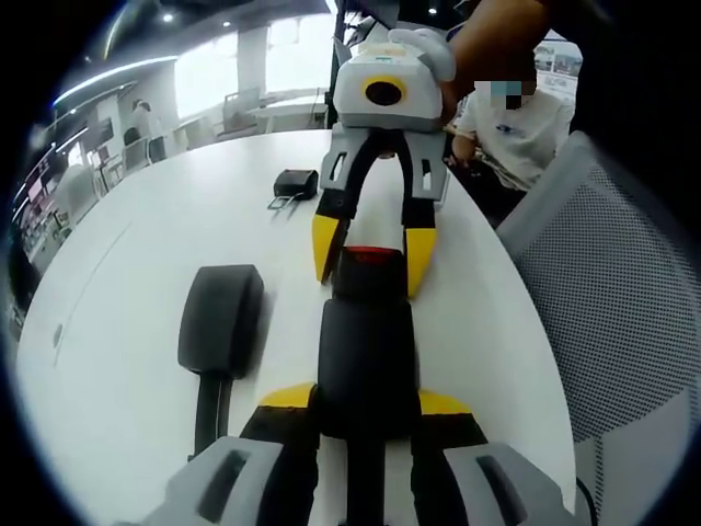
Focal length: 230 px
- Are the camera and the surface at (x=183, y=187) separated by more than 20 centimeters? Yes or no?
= Yes.
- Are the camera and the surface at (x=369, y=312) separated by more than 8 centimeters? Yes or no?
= Yes.
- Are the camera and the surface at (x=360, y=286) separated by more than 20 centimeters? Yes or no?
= No.
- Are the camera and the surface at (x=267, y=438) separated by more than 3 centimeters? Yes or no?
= Yes.
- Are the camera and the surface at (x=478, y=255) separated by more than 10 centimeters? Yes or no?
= Yes.
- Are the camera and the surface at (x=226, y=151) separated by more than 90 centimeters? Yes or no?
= No.
